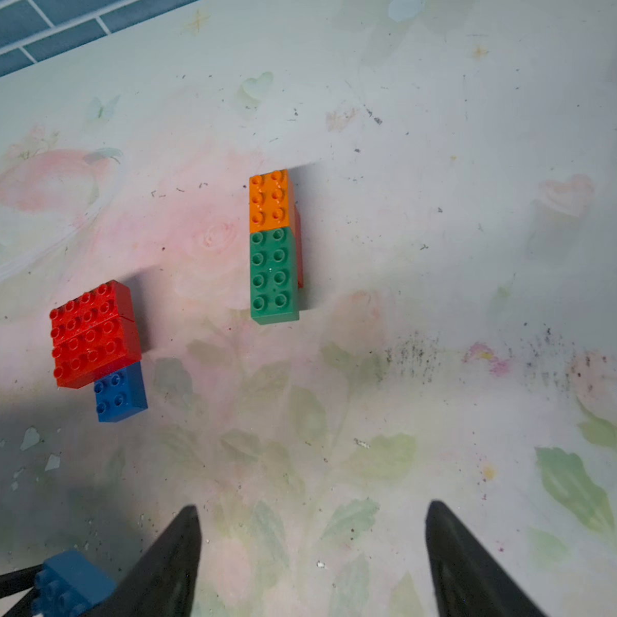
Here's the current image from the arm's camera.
Query: Relative to the small blue brick at (x=119, y=391), is the camera's pointing error a rightward one?
(a) yes
(b) no
Result: (a) yes
Query: Suppose the gripper picks items starting from the bottom of the frame and working up. Which of the small blue brick at (x=119, y=391) or the green brick at (x=273, y=245) does it pick second?
(a) the green brick
(b) the small blue brick
Result: (a) the green brick
Query: Would packing the small blue brick at (x=119, y=391) away shrink the tally of items left of the gripper in the camera's view?
(a) no
(b) yes
Result: (b) yes
Query: If the robot must leave behind whichever item appears nearer the bottom of the photo, which of the orange brick at (x=270, y=189) or the small blue brick at (x=119, y=391) does it take?
(a) the orange brick
(b) the small blue brick
Result: (a) the orange brick
